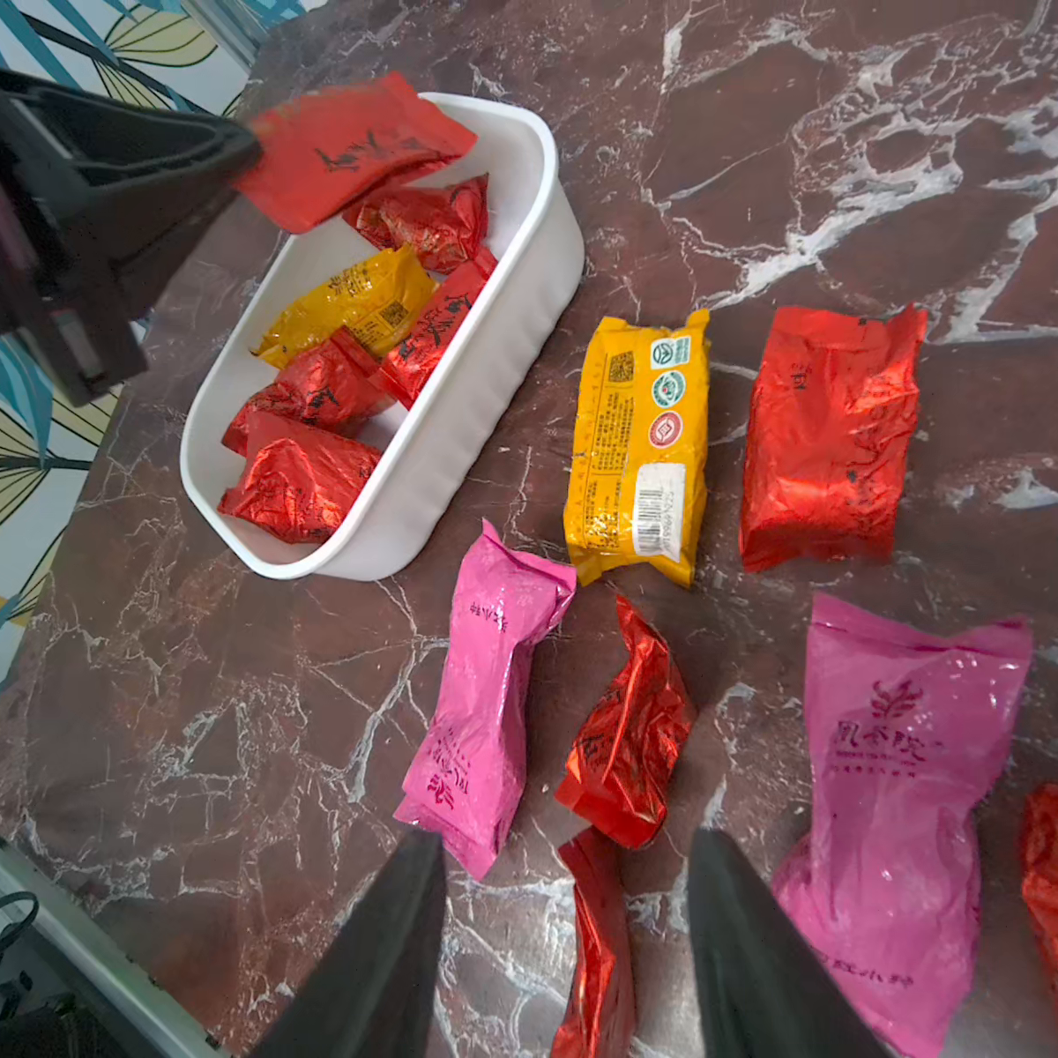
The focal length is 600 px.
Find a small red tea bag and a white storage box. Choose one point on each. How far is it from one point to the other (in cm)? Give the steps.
Small red tea bag: pixel (625, 751), depth ≈ 22.1 cm
White storage box: pixel (431, 438), depth ≈ 27.9 cm
Gap across the image ≈ 14.3 cm
Depth gap = 27.9 - 22.1 = 5.8 cm
Straight-line distance = sqrt(gap across the image^2 + depth gap^2) = sqrt(14.3^2 + 5.8^2) = 15.4 cm
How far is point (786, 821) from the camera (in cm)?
21.6
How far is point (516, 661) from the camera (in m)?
0.23
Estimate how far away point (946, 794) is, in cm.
16.5
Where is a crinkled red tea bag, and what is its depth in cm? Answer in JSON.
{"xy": [308, 468], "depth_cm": 30.6}
